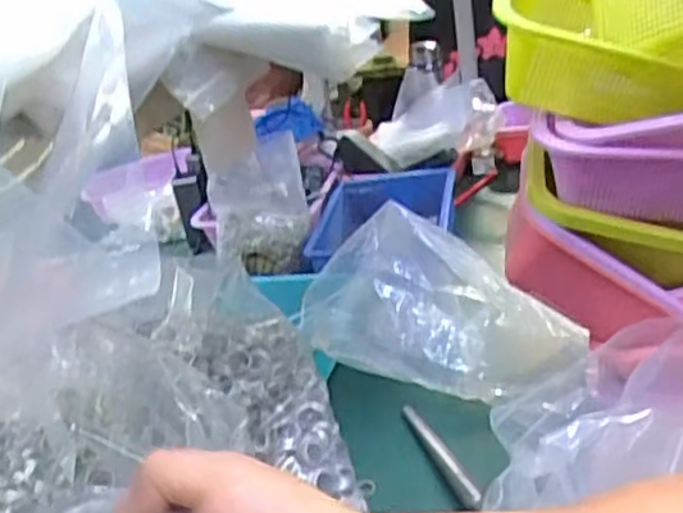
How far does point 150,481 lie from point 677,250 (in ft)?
1.495

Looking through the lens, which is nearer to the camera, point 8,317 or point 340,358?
point 8,317

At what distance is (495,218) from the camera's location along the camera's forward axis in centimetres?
131.7

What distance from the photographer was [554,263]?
0.642 m

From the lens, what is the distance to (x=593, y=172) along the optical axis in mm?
576

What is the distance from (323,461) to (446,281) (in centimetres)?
27.2

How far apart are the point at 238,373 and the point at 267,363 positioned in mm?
31

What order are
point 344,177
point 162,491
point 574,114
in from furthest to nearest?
point 344,177
point 574,114
point 162,491

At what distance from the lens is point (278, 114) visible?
4.810 feet

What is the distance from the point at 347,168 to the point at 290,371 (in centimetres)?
64.7

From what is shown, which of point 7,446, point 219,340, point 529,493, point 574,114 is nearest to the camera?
point 529,493

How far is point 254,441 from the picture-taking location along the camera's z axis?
2.480 feet

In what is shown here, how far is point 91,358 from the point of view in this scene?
0.736 meters

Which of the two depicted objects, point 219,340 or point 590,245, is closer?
point 590,245

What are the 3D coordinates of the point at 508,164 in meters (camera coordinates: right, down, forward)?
(0.303, -0.167, 1.434)

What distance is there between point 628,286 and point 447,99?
0.767 metres

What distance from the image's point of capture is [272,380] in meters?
0.801

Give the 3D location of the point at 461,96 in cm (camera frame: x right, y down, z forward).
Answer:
(20.3, -26.9, 133.1)

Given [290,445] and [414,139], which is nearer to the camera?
[290,445]

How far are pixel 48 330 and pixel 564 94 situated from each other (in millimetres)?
484

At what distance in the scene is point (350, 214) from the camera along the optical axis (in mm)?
1337

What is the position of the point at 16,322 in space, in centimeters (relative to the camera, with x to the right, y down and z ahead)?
(-28.5, 5.8, 70.5)

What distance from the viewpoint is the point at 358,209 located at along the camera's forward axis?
1.344 meters
